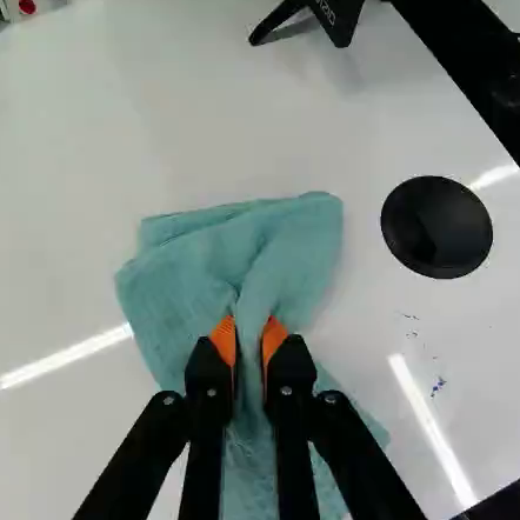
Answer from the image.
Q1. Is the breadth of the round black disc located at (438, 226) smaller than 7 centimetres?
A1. no

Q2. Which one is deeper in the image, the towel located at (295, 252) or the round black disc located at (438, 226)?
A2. the round black disc

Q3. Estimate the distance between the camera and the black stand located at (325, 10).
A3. 21.3 centimetres

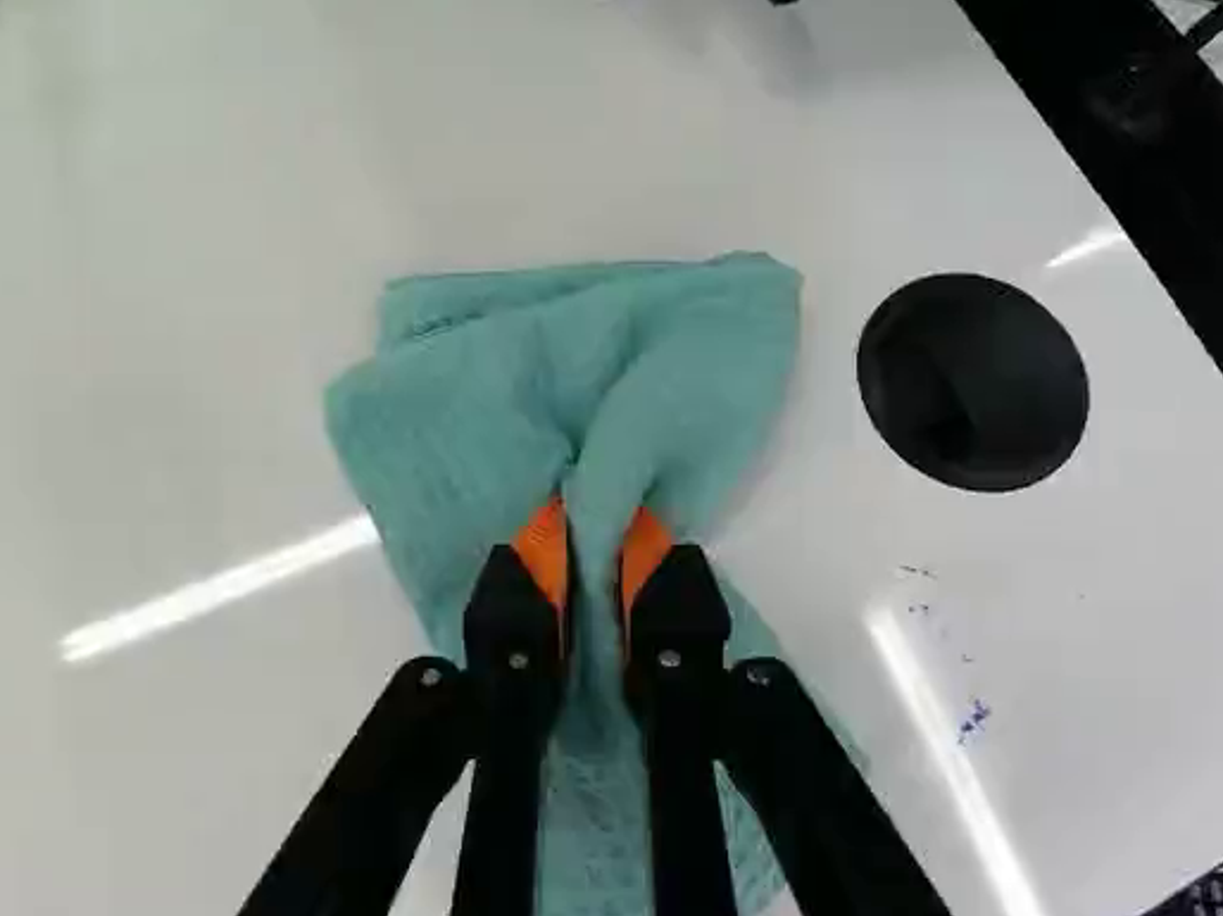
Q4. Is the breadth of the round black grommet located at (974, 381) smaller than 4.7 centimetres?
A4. no

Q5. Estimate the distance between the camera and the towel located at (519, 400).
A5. 19.8 centimetres

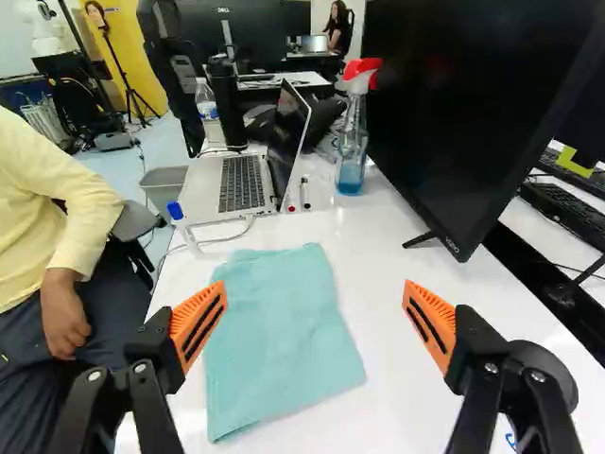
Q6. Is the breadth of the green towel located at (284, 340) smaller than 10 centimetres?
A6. no

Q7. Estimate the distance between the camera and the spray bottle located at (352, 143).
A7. 49.2 centimetres

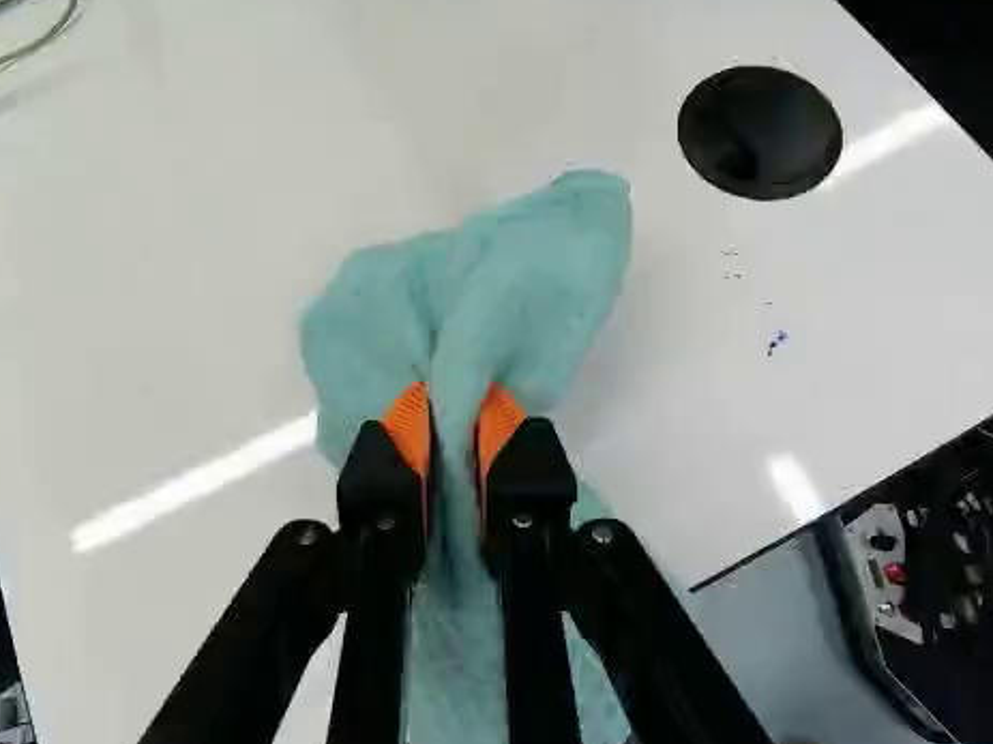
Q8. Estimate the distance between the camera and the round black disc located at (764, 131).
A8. 29.2 centimetres

